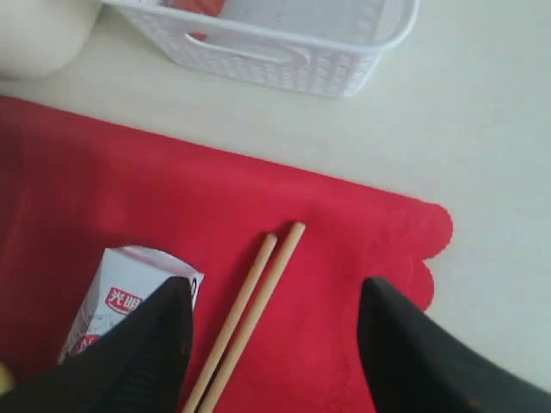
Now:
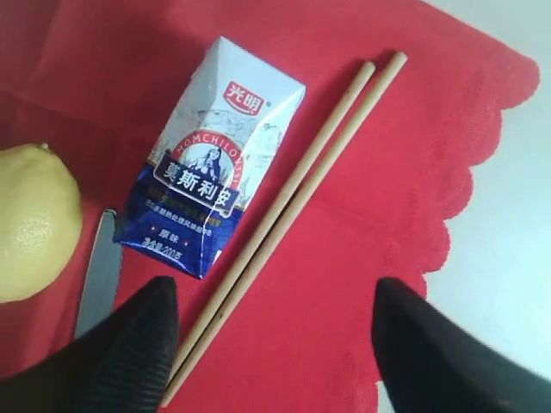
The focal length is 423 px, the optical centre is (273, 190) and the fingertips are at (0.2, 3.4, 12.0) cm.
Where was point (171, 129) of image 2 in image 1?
[73, 332]
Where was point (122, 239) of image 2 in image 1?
out of view
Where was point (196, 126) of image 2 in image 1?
[84, 331]
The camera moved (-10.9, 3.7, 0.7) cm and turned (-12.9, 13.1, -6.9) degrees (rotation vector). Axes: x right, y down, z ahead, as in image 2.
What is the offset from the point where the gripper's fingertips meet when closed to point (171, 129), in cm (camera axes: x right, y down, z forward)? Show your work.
In image 1: (73, 332)
Lens distortion: small
Corrected for the turn = (73, 332) rotated by (12.9, -13.1, 6.9) degrees = (-61, 212)
Shift in x = -61 - 171 = -232 px
Pixels from centre = -61 - 273 = -334 px
Depth = (focal length * move right - pixels from centre * move ahead) / shift = (423 * (-10.9) - (-334) * 0.7) / (-232) = (-4610.7 - (-233.8)) / (-232) = -4376.9 / (-232) = 18.9 cm
Right of the camera = (x - centre x) * depth / focal length = (171 - 273) * 18.9 / 423 = -4.6 cm
Down from the camera = (y - centre y) * depth / focal length = (129 - 190) * 18.9 / 423 = -2.7 cm
Offset = (right, down, depth) - fingertips = (-4.6, -2.7, 18.9) - (0.2, 3.4, 12.0) = (-4.8, -6.1, 6.9) cm
Between the fingers? no
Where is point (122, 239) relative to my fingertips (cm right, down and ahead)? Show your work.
In image 1: out of view, so can't triangulate
Estimated depth ≈ 18.7 cm
Right of the camera = (x - centre x) * depth / focal length = (122 - 273) * 18.7 / 423 = -6.7 cm
Down from the camera = (y - centre y) * depth / focal length = (239 - 190) * 18.7 / 423 = 2.2 cm
Offset = (right, down, depth) - fingertips = (-6.7, 2.2, 18.7) - (0.2, 3.4, 12.0) = (-6.9, -1.2, 6.7) cm
Between the fingers? no
